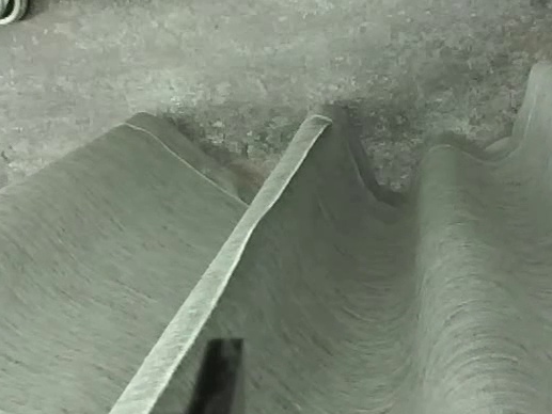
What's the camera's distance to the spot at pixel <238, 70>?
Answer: ~1.31 m.
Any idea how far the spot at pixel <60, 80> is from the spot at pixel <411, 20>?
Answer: ~0.60 m.
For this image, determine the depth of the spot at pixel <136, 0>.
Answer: ~1.32 m.
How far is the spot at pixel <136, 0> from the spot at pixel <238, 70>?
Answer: ~0.20 m.
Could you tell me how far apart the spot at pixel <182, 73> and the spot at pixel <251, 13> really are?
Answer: ~0.15 m.
